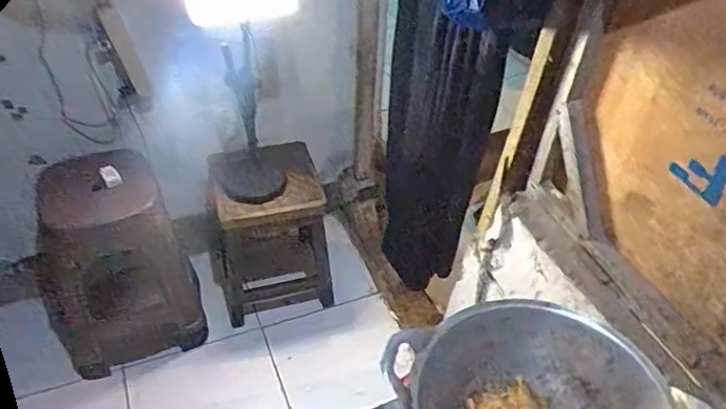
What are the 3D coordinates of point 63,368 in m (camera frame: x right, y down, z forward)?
(-0.868, 0.476, 1.764)

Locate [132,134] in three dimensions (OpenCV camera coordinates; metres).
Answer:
(-0.622, -0.188, 1.643)

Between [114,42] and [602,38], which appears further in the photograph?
[114,42]

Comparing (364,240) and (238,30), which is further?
(364,240)

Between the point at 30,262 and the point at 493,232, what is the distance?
1325 millimetres

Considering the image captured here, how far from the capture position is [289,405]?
1.716 metres

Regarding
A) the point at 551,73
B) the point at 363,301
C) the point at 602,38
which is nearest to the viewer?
the point at 602,38

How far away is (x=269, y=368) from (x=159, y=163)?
67.3 centimetres

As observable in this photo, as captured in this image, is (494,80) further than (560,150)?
Yes

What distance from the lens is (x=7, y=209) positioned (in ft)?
5.575

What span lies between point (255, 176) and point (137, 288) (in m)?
0.491

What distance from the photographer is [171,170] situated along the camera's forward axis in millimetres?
1708

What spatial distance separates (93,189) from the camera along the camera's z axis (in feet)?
5.219

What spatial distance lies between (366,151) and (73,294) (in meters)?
1.096

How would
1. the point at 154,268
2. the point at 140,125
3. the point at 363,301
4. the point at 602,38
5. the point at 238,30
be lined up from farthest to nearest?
the point at 363,301
the point at 154,268
the point at 140,125
the point at 238,30
the point at 602,38

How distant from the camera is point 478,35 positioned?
130.1 cm

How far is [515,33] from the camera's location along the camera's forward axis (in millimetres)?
1280

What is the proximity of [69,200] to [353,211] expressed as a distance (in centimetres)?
99.0

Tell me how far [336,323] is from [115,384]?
26.37 inches

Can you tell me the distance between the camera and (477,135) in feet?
5.761

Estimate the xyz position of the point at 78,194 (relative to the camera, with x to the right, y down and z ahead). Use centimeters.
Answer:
(-76.0, -2.7, 162.4)

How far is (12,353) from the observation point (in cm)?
177.1

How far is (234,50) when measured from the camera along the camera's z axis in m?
1.472
